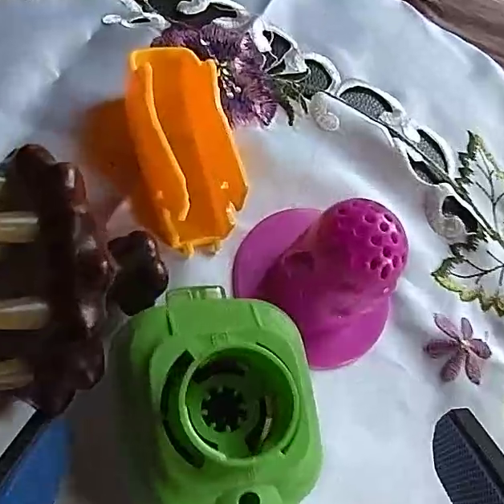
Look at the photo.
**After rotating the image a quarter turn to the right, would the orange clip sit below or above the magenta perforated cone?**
above

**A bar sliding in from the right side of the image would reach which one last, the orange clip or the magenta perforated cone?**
the orange clip

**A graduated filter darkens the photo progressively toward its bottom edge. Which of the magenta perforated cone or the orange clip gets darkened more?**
the magenta perforated cone

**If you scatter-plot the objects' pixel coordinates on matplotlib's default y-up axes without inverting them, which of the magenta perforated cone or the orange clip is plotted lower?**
the orange clip

